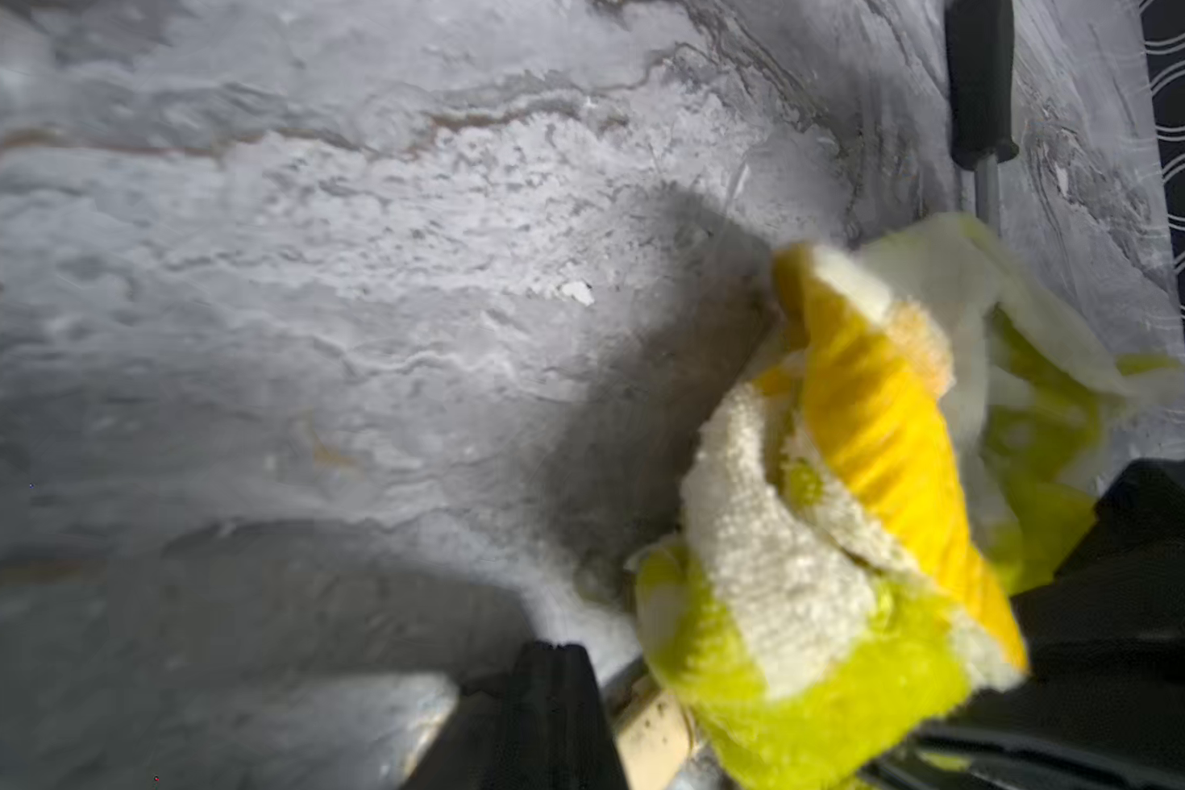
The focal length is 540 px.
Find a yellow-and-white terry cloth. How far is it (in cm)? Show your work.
Position in the image: (826, 614)
Endpoints: (637, 618), (970, 535)
Span in the image = √((970 − 637)² + (618 − 535)²) = 343 px
Real span ≈ 5.4 cm
Distance from the camera = focal length × real span ÷ span in the image = 540 × 5.4 ÷ 343 = 8.5 cm
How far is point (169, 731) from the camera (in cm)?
6.6
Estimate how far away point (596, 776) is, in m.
0.065
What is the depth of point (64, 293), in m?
0.065
